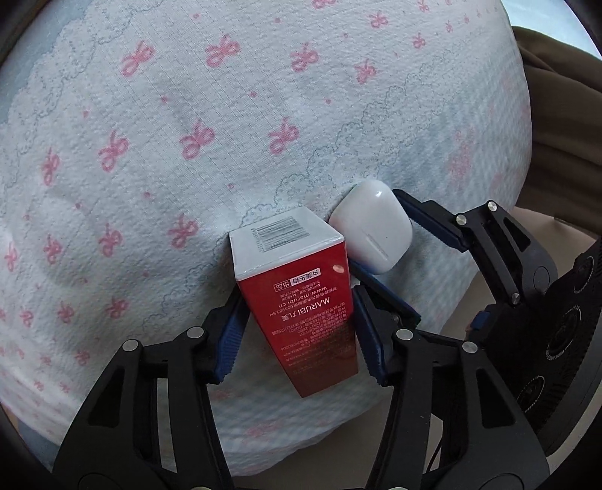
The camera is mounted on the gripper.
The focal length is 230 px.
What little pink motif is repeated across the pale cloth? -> Small ribbon bows
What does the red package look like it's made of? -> Thin cardboard
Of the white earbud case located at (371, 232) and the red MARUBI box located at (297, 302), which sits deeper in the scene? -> white earbud case
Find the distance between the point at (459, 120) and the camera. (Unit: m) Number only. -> 0.136
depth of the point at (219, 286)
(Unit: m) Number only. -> 0.104
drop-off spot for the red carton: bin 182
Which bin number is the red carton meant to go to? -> Bin 182
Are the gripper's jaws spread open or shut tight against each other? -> Open, on either side of the box
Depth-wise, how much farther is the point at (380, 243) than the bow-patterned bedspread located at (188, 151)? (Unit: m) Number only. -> 0.037
